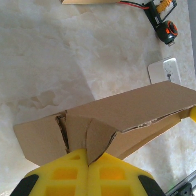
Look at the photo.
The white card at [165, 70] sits 378 mm from the gripper's fingertips.
